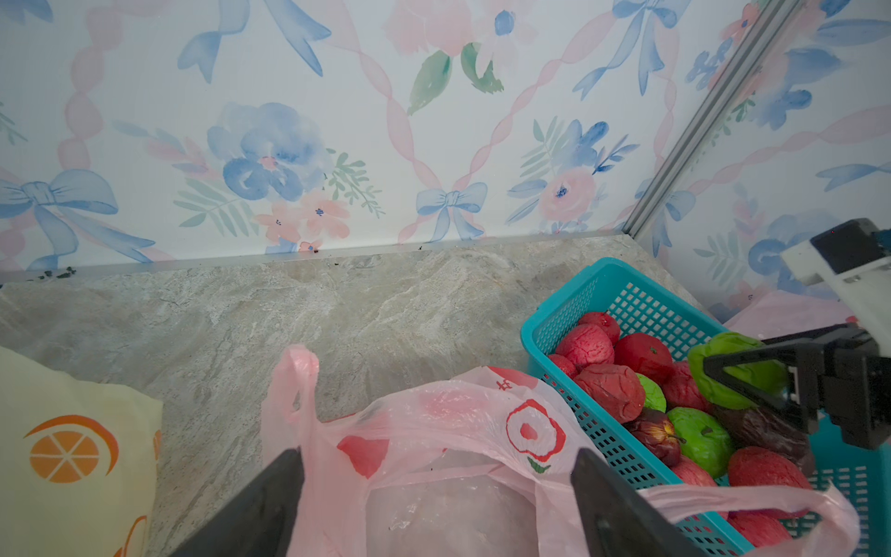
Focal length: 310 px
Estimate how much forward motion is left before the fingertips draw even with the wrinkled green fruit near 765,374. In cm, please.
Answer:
15.1 centimeters
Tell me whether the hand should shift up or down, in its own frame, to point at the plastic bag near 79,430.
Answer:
Down
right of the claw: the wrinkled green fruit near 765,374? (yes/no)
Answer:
Yes
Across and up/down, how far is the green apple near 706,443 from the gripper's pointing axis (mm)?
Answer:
Right: 297 millimeters and down: 216 millimeters
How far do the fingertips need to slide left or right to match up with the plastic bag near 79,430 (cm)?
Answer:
Left: 24.3 centimeters
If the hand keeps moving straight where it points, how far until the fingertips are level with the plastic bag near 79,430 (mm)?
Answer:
83 millimeters
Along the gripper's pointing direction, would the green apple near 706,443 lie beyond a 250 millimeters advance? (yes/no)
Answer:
No
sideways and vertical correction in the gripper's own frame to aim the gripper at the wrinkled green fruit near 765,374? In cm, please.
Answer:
Right: 29.2 centimeters and down: 10.5 centimeters
